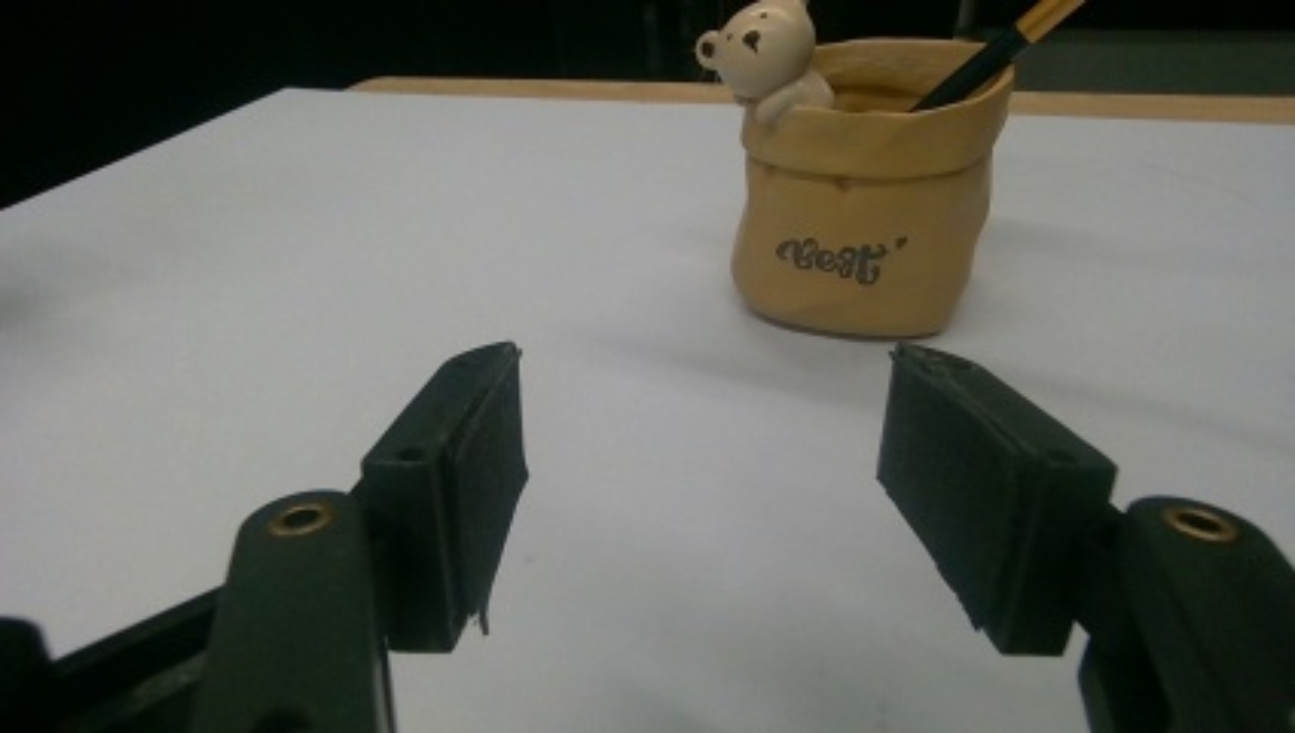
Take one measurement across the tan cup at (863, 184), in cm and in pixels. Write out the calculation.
Actual span ≈ 7.1 cm
Edges: (745, 176), (986, 194)
Span in the image = √((986 - 745)² + (194 - 176)²) = 242 px
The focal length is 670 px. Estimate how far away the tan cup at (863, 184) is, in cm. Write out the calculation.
Distance = focal length × actual span / span in the image = 670 × 7.1 / 242 = 19.7 cm
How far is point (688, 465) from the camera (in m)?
0.193
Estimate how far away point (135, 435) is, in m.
0.245
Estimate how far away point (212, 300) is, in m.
0.320
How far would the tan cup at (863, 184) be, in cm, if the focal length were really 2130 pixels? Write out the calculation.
Distance = focal length × actual span / span in the image = 2130 × 7.1 / 242 = 62.5 cm
